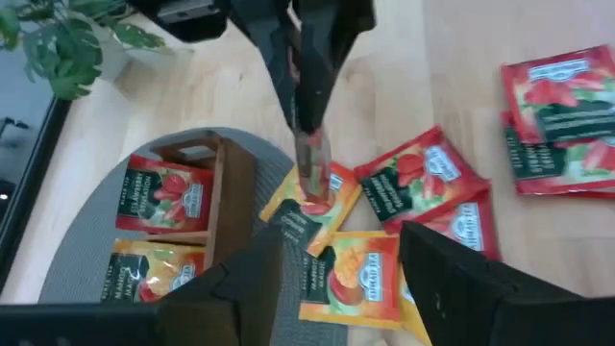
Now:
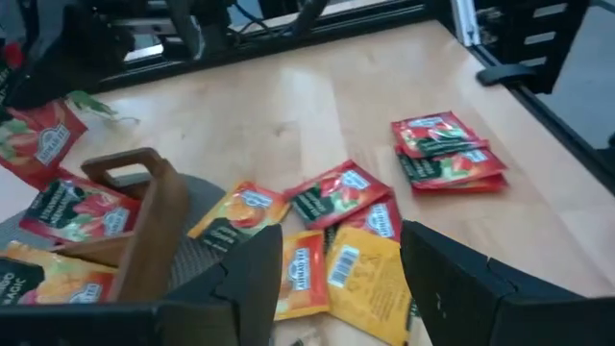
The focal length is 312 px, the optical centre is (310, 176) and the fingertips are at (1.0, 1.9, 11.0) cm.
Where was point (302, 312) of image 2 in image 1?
[373, 323]
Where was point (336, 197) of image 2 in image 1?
[416, 189]
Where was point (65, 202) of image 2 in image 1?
[146, 191]
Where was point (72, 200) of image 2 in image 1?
[151, 187]
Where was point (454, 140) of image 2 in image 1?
[597, 113]
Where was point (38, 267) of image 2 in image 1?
[143, 257]
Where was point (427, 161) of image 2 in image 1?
[546, 148]
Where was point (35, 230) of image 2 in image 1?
[130, 226]
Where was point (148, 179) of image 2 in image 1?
[213, 155]
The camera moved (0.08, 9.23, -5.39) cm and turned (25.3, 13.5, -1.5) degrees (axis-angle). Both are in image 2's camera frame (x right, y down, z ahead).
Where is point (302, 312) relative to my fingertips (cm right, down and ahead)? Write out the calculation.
Match in image 1: (373, 323)
Lens distortion: small
Corrected for the turn = (373, 323) rotated by (-25.3, -13.5, 1.5) degrees = (300, 549)
Parallax in y = 549 - 312 = 237 px
Pixels from centre = 549 - 176 = 373 px
Depth = (focal length * move down - pixels from centre * move ahead) / parallax = (312 * 9.23 - 373 * (-5.39)) / 237 = (2879.76 - (-2010.47)) / 237 = 4890.23 / 237 = 20.6 cm
Right of the camera = (x - centre x) * depth / focal length = (302 - 310) * 20.6 / 312 = -0.5 cm
Down from the camera = (y - centre y) * depth / focal length = (312 - 176) * 20.6 / 312 = 9.0 cm
Offset = (right, down, depth) - fingertips = (-0.5, 9.0, 20.6) - (1.0, 1.9, 11.0) = (-1.5, 7.1, 9.6) cm
Between the fingers? no
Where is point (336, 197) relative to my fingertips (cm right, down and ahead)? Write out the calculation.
Match in image 1: (416, 189)
Lens distortion: small
Corrected for the turn = (416, 189) rotated by (-25.3, -13.5, 1.5) degrees = (343, 338)
Parallax in y = 338 - 197 = 141 px
Pixels from centre = 338 - 176 = 162 px
Depth = (focal length * move down - pixels from centre * move ahead) / parallax = (312 * 9.23 - 162 * (-5.39)) / 141 = (2879.76 - (-873.18)) / 141 = 3752.94 / 141 = 26.6 cm
Right of the camera = (x - centre x) * depth / focal length = (336 - 310) * 26.6 / 312 = 2.2 cm
Down from the camera = (y - centre y) * depth / focal length = (197 - 176) * 26.6 / 312 = 1.8 cm
Offset = (right, down, depth) - fingertips = (2.2, 1.8, 26.6) - (1.0, 1.9, 11.0) = (1.2, -0.1, 15.6) cm
Between the fingers? no
